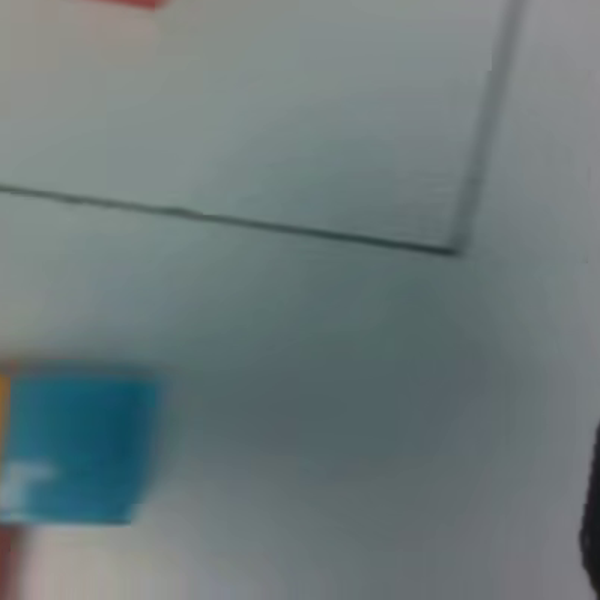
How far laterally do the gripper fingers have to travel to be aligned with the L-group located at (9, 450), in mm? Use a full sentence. The left/right gap between the gripper fingers and the L-group located at (9, 450) measures 53 mm to the left.
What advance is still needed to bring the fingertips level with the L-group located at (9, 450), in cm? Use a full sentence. The fingertips would come level with the L-group located at (9, 450) after a forward move of 11.4 cm.
